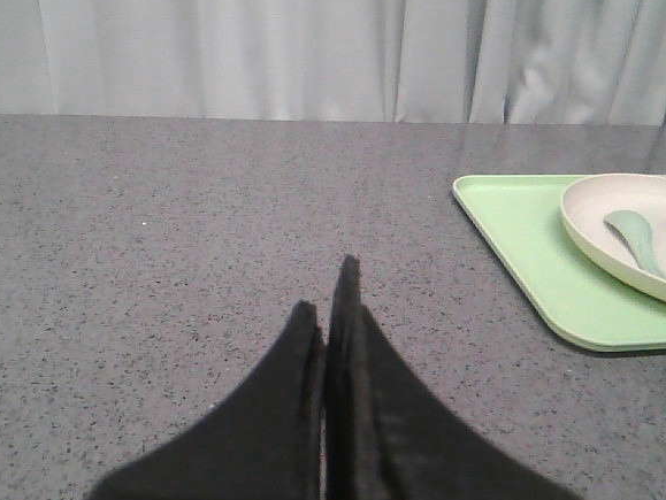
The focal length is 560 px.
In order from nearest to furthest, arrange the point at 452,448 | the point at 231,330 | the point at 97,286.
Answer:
the point at 452,448, the point at 231,330, the point at 97,286

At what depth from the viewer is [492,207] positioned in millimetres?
572

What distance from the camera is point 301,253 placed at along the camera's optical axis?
0.483 meters

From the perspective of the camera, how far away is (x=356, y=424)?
0.081 m

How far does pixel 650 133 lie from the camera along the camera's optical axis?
812 mm

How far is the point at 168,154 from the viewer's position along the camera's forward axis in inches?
25.14

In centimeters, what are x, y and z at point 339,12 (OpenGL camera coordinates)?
(0.9, 30.3, -70.4)

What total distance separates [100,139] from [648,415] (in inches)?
23.90

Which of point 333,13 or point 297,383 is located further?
point 333,13

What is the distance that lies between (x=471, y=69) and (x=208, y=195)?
0.427 m

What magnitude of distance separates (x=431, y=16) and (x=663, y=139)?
1.231 feet

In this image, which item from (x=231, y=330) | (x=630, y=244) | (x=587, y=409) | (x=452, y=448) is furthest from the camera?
(x=630, y=244)

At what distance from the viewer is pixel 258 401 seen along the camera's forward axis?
0.080m

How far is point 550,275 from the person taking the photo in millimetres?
473

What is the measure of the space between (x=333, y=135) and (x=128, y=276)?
0.374 meters

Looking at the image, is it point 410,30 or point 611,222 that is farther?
point 410,30

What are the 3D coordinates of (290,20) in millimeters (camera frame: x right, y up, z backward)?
(-54, 291, -701)

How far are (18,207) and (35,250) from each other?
3.18 inches

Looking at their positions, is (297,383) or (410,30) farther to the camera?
(410,30)

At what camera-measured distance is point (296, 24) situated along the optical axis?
0.705 meters

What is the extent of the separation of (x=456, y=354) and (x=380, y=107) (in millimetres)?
476

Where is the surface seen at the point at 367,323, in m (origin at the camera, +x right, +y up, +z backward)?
(0.007, -0.014, -0.108)

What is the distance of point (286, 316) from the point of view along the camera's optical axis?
40.9 cm
